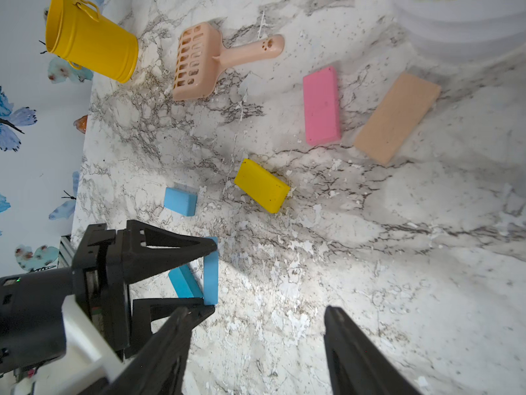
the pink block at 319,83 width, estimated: 30 mm
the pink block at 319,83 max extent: 63 mm
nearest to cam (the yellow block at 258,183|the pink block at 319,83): The pink block
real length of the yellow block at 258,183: 61 mm
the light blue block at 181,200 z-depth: 314 mm
